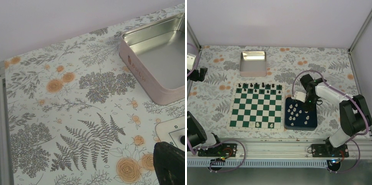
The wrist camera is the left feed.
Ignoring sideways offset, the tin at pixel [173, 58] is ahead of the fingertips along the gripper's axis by 33.0 cm.
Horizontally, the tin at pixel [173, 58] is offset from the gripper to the right.
